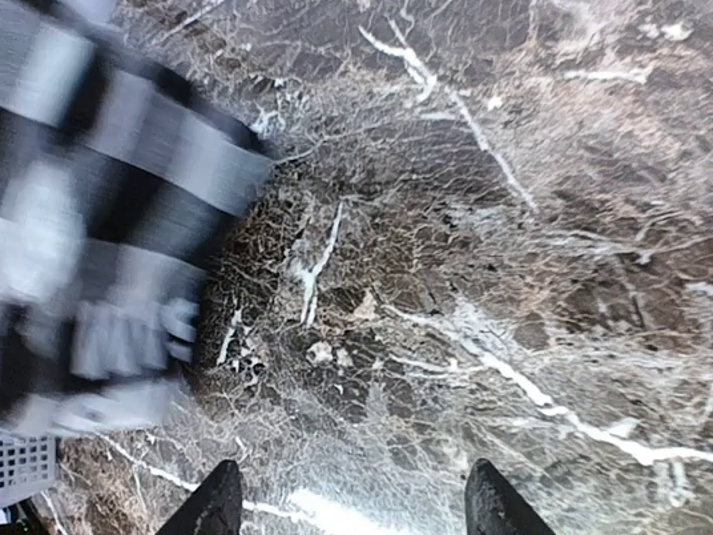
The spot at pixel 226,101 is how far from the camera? Approximately 0.325 metres
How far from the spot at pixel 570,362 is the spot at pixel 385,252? Approximately 0.107 metres
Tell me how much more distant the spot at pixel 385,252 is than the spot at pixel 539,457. Approximately 0.057 metres
